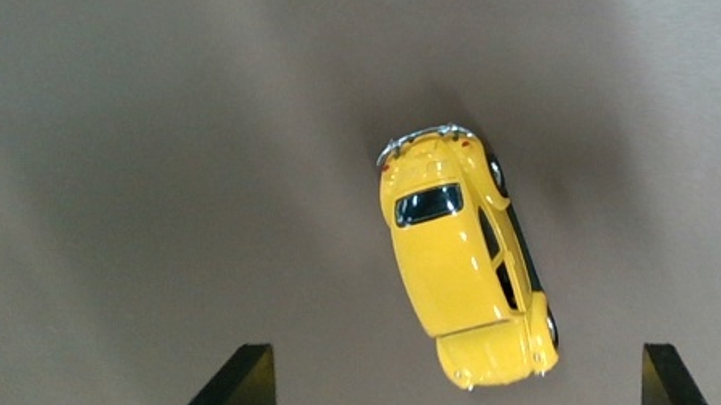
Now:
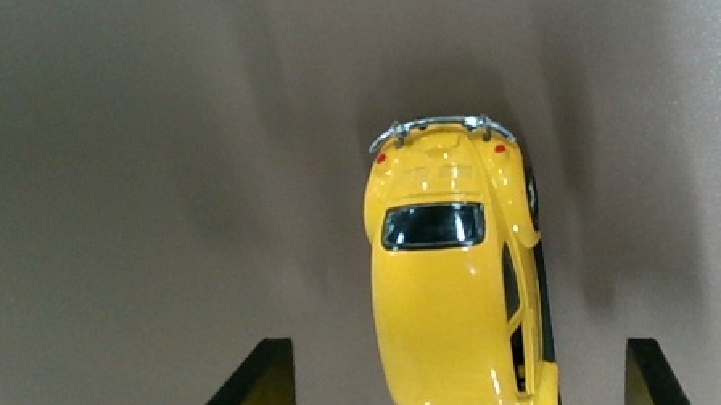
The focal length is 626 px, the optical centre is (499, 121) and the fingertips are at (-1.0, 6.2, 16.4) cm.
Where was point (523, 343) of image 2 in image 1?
[508, 274]
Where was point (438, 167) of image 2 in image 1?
[425, 165]
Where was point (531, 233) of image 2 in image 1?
[501, 199]
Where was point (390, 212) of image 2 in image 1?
[398, 202]
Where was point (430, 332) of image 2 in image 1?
[441, 278]
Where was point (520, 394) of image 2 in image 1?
[514, 311]
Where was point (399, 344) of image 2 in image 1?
[422, 292]
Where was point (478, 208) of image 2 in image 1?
[457, 187]
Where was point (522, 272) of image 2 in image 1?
[497, 226]
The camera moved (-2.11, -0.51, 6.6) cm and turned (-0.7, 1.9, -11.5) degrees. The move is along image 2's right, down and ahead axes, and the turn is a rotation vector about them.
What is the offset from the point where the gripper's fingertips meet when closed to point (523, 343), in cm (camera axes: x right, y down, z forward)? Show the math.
Same point in image 1: (508, 274)
Lens distortion: small
With the camera's turn undone = (508, 274) rotated by (0.7, -1.9, 11.5) degrees = (458, 263)
Disparity in y = 263 - 343 = -80 px
Pixels from centre = 263 - 121 = 142 px
Depth = (focal length * move down - pixels from centre * move ahead) / disparity = (626 * (-0.51) - 142 * 6.6) / (-80) = (-319.26 - 937.2) / (-80) = -1256.46 / (-80) = 15.7 cm
Right of the camera = (x - centre x) * depth / focal length = (523 - 499) * 15.7 / 626 = 0.6 cm
Down from the camera = (y - centre y) * depth / focal length = (343 - 121) * 15.7 / 626 = 5.6 cm
Offset = (right, down, depth) - fingertips = (0.6, 5.6, 15.7) - (-1.0, 6.2, 16.4) = (1.6, -0.6, -0.7) cm
Would the fingertips close on that exact spot? yes
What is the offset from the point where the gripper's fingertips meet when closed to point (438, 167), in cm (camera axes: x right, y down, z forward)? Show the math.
Same point in image 1: (425, 165)
Lens distortion: small
With the camera's turn undone = (425, 165) rotated by (0.7, -1.9, 11.5) degrees = (397, 140)
Disparity in x = 397 - 438 = -41 px
Pixels from centre = 397 - 499 = -102 px
Depth = (focal length * move right - pixels from centre * move ahead) / disparity = (626 * (-2.11) - (-102) * 6.6) / (-41) = (-1320.86 - (-673.2)) / (-41) = -647.66 / (-41) = 15.8 cm
Right of the camera = (x - centre x) * depth / focal length = (438 - 499) * 15.8 / 626 = -1.5 cm
Down from the camera = (y - centre y) * depth / focal length = (167 - 121) * 15.8 / 626 = 1.2 cm
Offset = (right, down, depth) - fingertips = (-1.5, 1.2, 15.8) - (-1.0, 6.2, 16.4) = (-0.5, -5.0, -0.6) cm
Would the fingertips close on that exact spot? no
